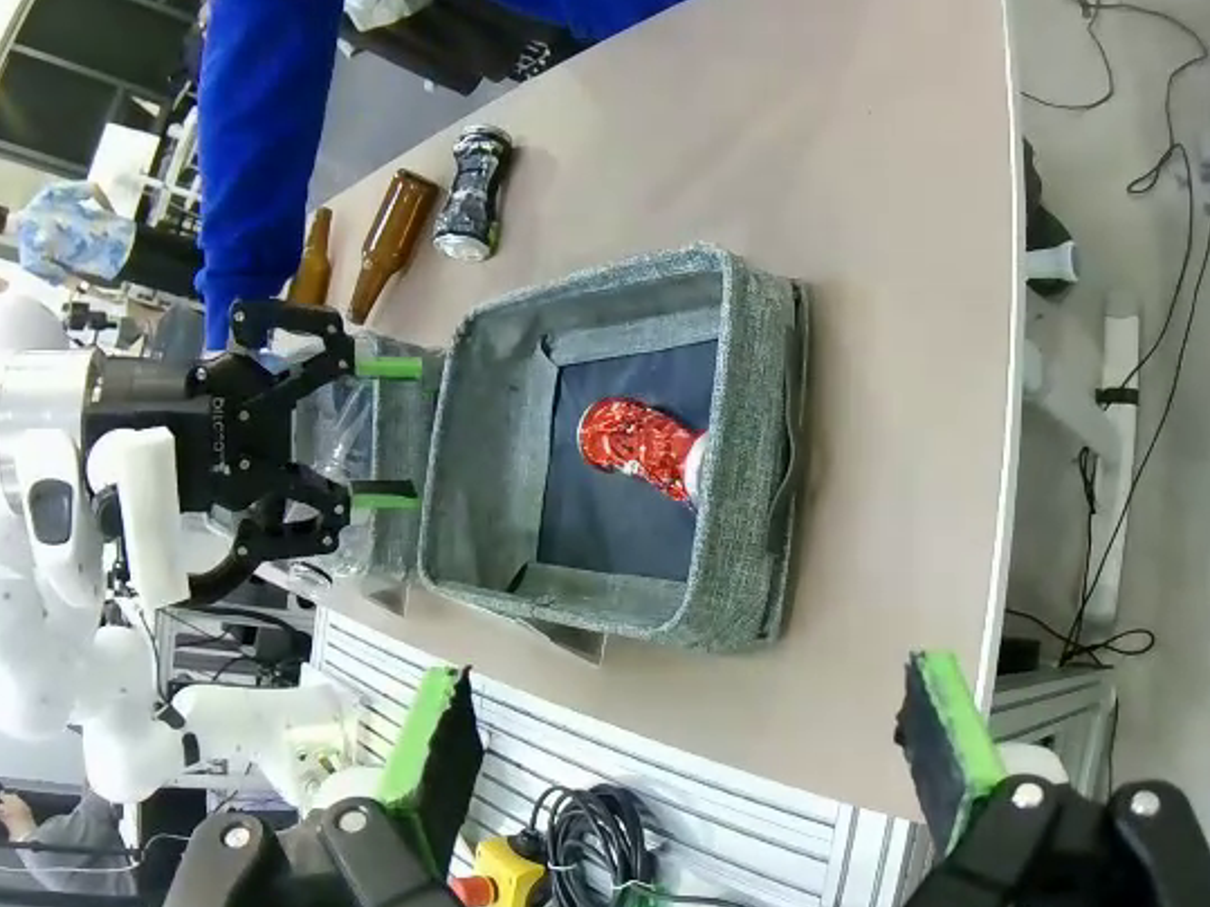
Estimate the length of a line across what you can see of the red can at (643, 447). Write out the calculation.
Actual size ≈ 4.3 cm
Edge pixels: (632, 474), (658, 412)
Size in pixels = √((658 − 632)² + (474 − 412)²) = 67 px
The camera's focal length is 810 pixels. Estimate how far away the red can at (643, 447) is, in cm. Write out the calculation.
Depth = focal length × actual size ÷ size in pixels = 810 × 4.3 ÷ 67 = 52.0 cm
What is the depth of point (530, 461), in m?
0.646
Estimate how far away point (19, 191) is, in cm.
379.2
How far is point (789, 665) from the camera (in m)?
0.459
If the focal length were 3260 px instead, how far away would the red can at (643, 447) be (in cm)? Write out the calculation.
Depth = focal length × actual size ÷ size in pixels = 3260 × 4.3 ÷ 67 = 209.2 cm
